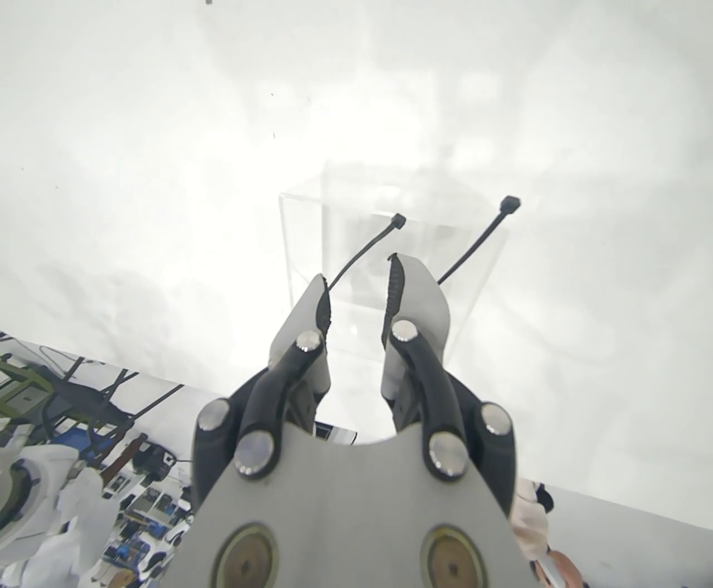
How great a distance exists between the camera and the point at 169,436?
3289 millimetres

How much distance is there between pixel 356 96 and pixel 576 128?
0.296 feet

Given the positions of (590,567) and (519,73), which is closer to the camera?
(519,73)

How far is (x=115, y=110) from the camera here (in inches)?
5.53

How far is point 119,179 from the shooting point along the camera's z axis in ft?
0.555

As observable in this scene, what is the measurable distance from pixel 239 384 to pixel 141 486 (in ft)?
17.894

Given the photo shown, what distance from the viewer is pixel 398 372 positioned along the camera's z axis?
3.25 inches

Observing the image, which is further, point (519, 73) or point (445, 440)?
point (519, 73)

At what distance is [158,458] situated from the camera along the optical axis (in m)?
3.664

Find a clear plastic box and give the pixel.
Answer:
[459,286]

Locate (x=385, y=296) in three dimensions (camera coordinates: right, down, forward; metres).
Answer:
(0.017, 0.011, 0.172)

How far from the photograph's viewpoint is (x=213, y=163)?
14.6cm

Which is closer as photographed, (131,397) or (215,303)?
(215,303)

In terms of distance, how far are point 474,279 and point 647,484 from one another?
0.267m

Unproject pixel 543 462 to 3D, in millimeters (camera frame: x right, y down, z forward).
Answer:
(173, 174, 239)

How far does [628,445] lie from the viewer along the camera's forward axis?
19.5cm

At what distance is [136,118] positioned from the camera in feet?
0.461

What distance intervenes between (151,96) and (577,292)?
0.253 meters
